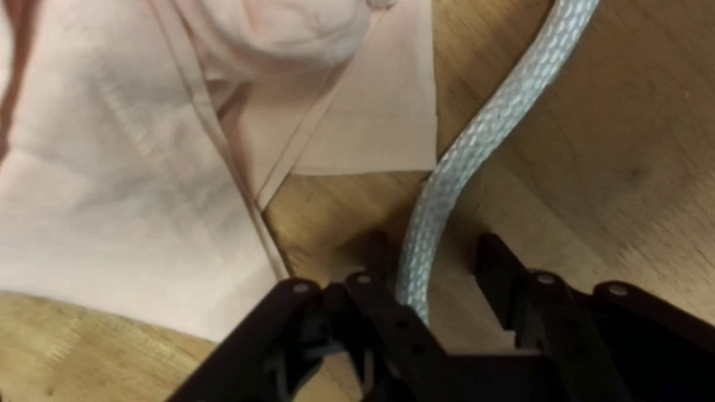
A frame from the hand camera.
The point at 407,343: more than 1 inch from the lens or not?
Answer: Yes
Distance of the point at 666,159 relative to the point at 533,228?
Answer: Approx. 2.2 inches
Check whether the distance from the camera to the point at 580,51 exceeds 7.5 inches.
Answer: No
From this vantage point, how far off is the point at 484,127?
Answer: Approx. 5.9 inches
Along the viewing direction, how far away is the point at 533,228?
Answer: Approx. 6.6 inches
How far does the point at 677,113 sit from the point at 407,343?
Answer: Approx. 5.7 inches
